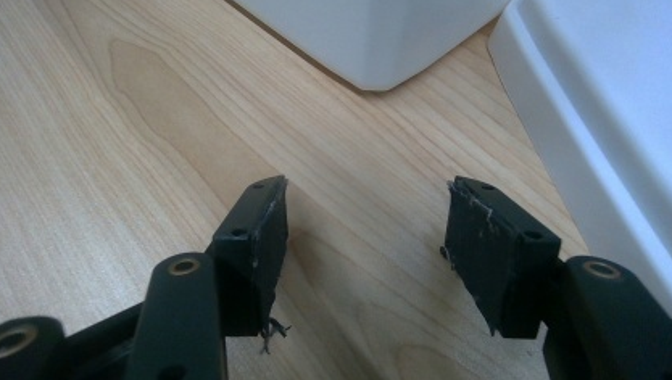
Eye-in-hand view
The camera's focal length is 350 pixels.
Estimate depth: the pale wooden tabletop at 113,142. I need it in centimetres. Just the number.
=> 12.9
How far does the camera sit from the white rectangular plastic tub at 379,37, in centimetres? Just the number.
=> 11.4
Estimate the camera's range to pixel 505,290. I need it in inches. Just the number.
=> 2.8
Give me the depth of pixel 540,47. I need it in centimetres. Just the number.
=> 12.6
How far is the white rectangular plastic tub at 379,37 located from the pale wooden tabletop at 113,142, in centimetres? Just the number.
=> 10.3
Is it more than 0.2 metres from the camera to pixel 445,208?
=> No
